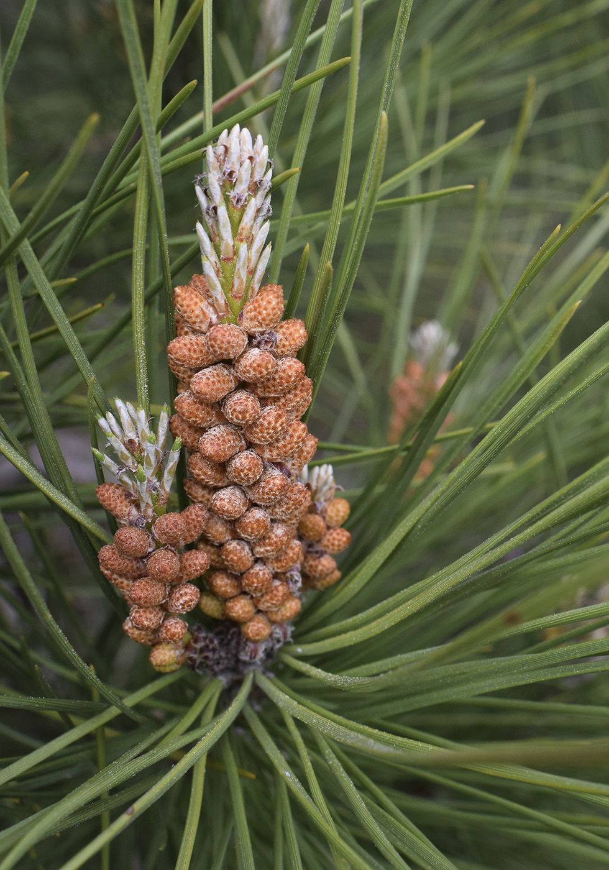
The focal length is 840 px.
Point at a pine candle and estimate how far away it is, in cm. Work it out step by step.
Location: (235, 443)
Edge pixels: (226, 682), (243, 130)
Size in the image = √((243 - 226)² + (682 - 130)²) = 552 px
True size ≈ 8.3 cm
Distance from the camera = focal length · true size / size in the image = 840 · 8.3 / 552 = 12.6 cm
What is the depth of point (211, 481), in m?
0.128
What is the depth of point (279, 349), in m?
0.124
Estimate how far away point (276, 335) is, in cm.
12.3
